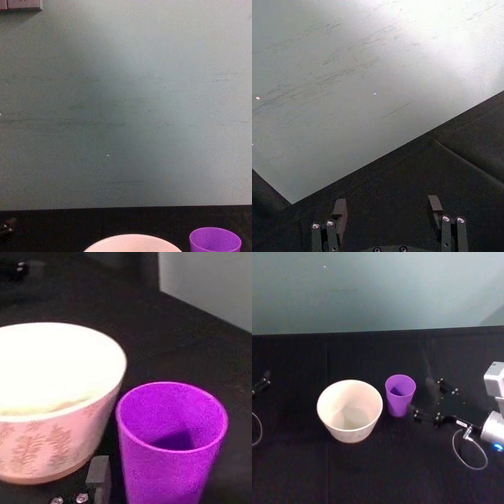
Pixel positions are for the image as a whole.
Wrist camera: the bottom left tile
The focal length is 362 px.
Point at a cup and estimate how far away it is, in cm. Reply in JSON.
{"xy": [172, 452], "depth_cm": 18.0}
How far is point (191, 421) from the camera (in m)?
0.238
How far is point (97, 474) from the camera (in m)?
0.145
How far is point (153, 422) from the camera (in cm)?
24.0
